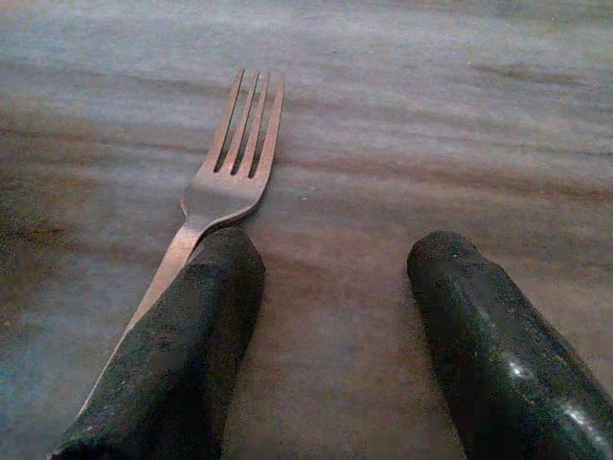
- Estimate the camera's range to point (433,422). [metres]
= 0.077
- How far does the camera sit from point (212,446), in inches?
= 2.6
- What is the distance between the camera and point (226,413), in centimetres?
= 7.5
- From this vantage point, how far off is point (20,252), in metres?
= 0.104
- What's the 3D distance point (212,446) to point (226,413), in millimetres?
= 8
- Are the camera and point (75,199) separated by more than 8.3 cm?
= yes
